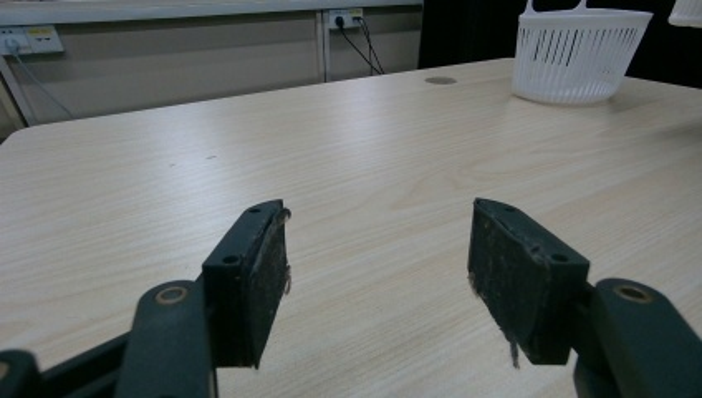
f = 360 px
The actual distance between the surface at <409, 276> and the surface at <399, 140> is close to 0.19 m.
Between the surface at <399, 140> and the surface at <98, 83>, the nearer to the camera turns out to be the surface at <399, 140>.
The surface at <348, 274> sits 0.19 m from the camera.
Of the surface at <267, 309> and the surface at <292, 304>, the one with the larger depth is the surface at <292, 304>.
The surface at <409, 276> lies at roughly 0.19 m from the camera.
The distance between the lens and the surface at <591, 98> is 0.42 m.
